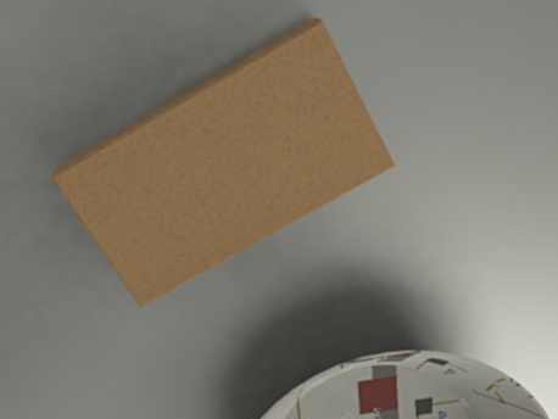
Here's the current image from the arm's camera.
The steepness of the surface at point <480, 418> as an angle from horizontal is 50°.
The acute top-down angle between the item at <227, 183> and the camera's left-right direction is 28°.
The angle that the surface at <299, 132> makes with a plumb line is 90°.
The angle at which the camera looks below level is 69°.
